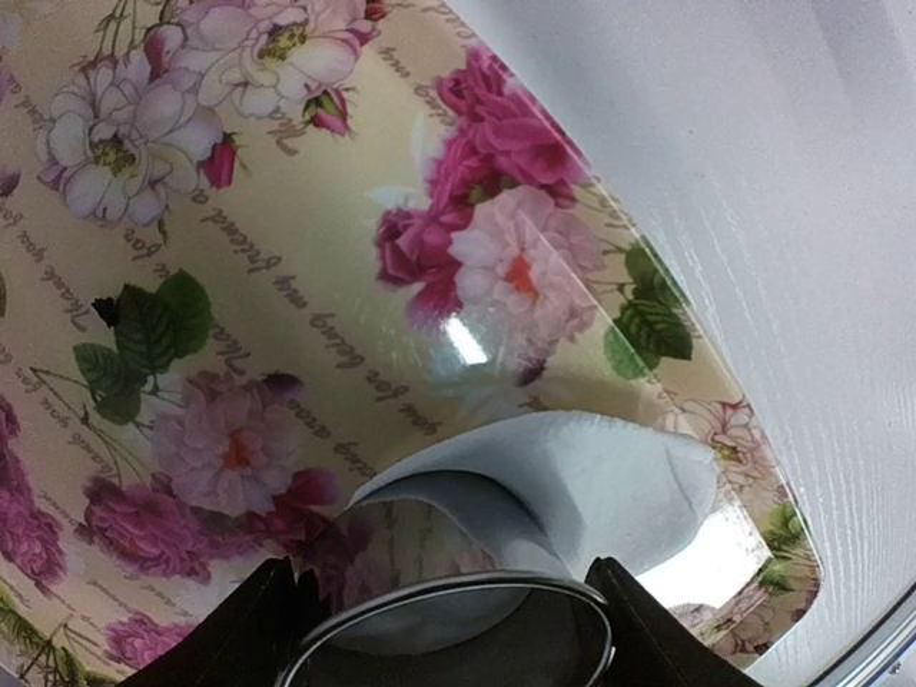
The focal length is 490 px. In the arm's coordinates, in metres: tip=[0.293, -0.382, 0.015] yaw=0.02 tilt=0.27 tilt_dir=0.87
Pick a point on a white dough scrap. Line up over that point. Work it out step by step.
White dough scrap: pixel (573, 480)
Spot straight below the gripper: (447, 581)
Offset right in the picture ~ 0.026 m
Offset up in the picture ~ 0.021 m
Picture right, in the arm's axes = (cos(yaw), sin(yaw)) = (cos(0.02), sin(0.02)) = (1.000, 0.020)
Picture up, in the arm's axes = (-sin(yaw), cos(yaw)) = (-0.020, 1.000)
Move = offset right * picture right + offset up * picture up = 0.026 * (1.000, 0.020) + 0.021 * (-0.020, 1.000) = (0.026, 0.022) m
Goal = tip + move = (0.293, -0.382) + (0.026, 0.022) = (0.319, -0.360) m
Distance to move = sqrt(0.026**2 + 0.022**2) = 0.034 m
Lined up before the move (within 0.02 m)? 0.034 >= 0.02, so no
